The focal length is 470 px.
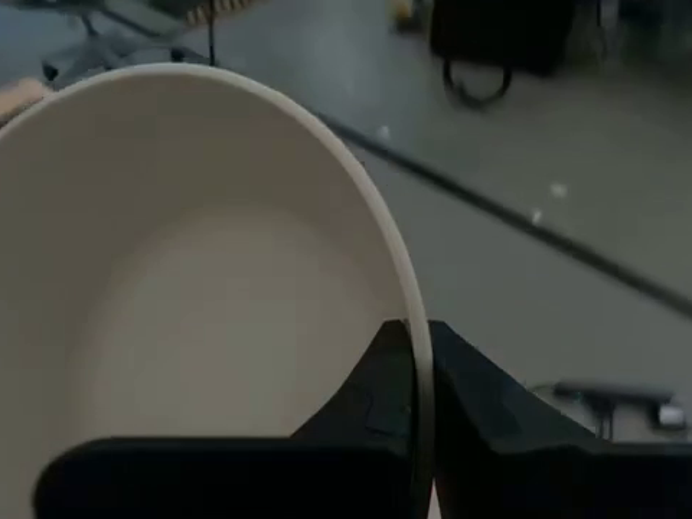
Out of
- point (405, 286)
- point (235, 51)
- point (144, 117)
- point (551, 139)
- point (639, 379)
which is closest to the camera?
point (405, 286)

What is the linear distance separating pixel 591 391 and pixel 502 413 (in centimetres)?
100.8

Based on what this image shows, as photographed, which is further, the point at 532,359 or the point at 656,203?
the point at 656,203

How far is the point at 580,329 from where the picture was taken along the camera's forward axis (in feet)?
3.48

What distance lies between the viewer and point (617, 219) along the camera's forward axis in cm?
133.4

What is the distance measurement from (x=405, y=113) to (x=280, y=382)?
5.624ft

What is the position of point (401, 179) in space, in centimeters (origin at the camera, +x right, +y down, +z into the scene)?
(17.2, -24.5, 142.9)

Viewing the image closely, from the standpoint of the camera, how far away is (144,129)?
140mm

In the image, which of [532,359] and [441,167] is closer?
[532,359]

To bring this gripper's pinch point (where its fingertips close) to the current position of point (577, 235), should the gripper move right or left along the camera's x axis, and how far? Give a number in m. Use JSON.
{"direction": "right", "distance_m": 0.643}

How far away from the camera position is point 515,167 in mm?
1502

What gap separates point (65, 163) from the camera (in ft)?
0.48

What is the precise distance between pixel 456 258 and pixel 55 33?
1698 mm

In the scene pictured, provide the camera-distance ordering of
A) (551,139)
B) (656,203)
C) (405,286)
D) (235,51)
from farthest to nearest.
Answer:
(235,51) > (551,139) > (656,203) > (405,286)

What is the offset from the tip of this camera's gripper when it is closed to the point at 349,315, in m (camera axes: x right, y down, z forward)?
(-0.014, -0.003, 0.031)

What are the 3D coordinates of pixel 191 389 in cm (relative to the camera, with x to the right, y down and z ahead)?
(-5.1, 4.3, 15.6)

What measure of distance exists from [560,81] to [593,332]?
121.2 centimetres

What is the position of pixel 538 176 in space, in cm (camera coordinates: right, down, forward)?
(61.8, -26.6, 147.1)

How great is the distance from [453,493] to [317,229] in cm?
8.7

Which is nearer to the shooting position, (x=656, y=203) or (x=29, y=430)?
(x=29, y=430)

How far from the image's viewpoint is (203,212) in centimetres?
15.6

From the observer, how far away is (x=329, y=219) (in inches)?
5.38

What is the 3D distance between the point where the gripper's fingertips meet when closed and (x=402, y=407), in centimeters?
4.3

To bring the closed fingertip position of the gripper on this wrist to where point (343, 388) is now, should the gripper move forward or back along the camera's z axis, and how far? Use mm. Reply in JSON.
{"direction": "back", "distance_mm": 36}

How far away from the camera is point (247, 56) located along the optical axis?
2.09 metres

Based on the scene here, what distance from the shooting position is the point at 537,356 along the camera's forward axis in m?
1.02

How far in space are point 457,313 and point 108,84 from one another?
3.416 feet
